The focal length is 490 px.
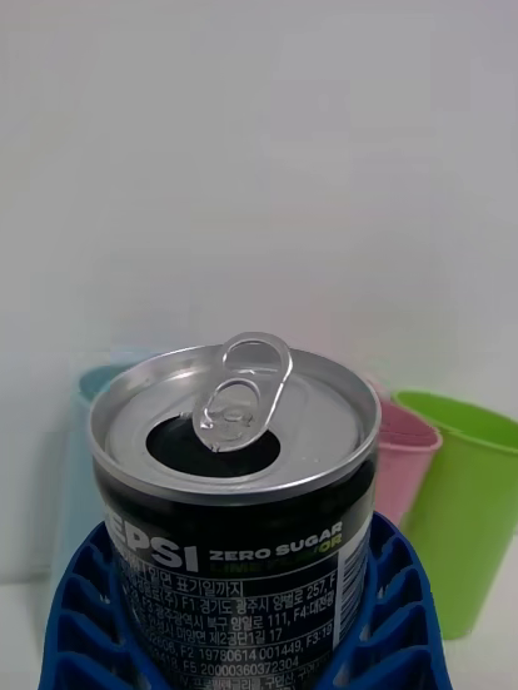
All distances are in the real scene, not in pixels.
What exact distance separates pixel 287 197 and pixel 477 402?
0.383m

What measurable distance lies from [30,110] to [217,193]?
15.5 cm

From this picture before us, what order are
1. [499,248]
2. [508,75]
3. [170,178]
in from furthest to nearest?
[499,248]
[508,75]
[170,178]

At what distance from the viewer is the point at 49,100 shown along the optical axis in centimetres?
36.0

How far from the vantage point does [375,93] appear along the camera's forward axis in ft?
1.538

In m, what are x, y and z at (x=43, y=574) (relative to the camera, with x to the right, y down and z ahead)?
(-0.203, 0.215, 0.450)

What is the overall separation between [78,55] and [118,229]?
0.417ft

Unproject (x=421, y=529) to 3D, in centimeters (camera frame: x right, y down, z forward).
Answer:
(16.1, 18.3, 48.6)

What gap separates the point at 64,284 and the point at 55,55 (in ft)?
0.547

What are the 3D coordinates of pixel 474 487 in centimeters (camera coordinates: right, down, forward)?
(20.5, 13.6, 46.7)

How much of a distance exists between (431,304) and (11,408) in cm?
44.4

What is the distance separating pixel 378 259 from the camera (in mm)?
519

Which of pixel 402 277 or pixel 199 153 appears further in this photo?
pixel 402 277

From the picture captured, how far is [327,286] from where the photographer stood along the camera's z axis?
1.648 feet

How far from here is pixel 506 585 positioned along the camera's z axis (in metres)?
0.633

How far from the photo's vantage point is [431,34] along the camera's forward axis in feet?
1.561

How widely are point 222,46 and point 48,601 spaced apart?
49.9cm

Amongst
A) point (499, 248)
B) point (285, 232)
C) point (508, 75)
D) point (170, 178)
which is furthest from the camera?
point (499, 248)

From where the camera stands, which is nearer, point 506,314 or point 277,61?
point 277,61

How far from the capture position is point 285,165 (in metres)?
0.450

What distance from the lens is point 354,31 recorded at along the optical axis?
1.459 ft

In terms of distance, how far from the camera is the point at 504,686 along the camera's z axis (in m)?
0.465

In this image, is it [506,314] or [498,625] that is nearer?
[498,625]
